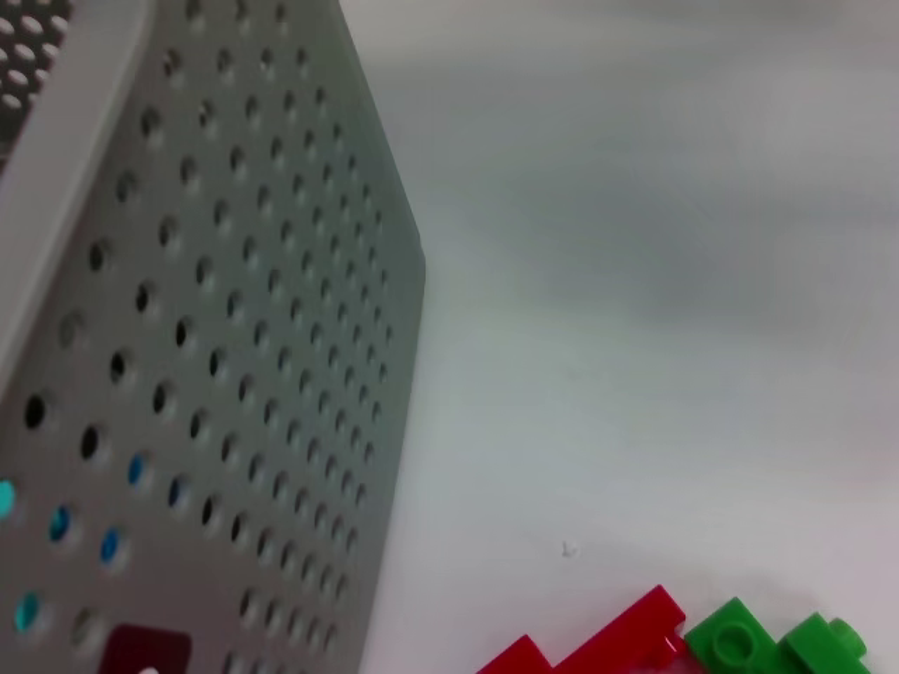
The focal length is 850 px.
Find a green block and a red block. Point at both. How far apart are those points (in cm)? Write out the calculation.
Green block: pixel (829, 649), depth ~ 17.9 cm
Red block: pixel (641, 638), depth ~ 19.3 cm
Difference across the image ~ 3.6 cm
Depth difference = 19.3 - 17.9 = 1.4 cm
Straight-line distance = sqrt(difference across the image**2 + depth difference**2) = sqrt(3.6**2 + 1.4**2) = 3.9 cm
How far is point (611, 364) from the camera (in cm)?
23.6
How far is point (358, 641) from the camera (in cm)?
20.3
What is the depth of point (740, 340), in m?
0.23
